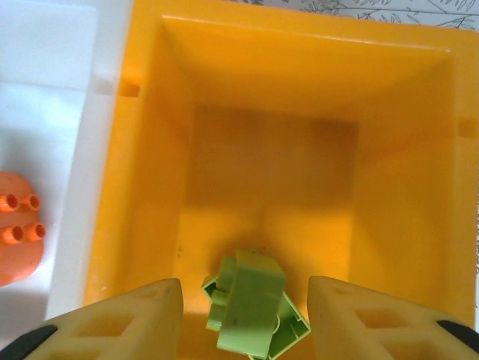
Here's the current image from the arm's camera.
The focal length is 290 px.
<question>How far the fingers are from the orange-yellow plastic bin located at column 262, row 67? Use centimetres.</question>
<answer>Approximately 8.4 centimetres.</answer>
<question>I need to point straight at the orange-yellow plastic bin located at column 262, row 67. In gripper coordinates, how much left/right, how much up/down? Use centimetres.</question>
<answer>Right 0.8 centimetres, up 6.3 centimetres.</answer>
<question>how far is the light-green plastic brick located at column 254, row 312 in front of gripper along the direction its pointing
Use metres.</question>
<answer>0.006 metres.</answer>
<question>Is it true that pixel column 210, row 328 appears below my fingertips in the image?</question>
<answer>Yes.</answer>
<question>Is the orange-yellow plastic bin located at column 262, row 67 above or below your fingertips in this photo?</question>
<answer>Above.</answer>
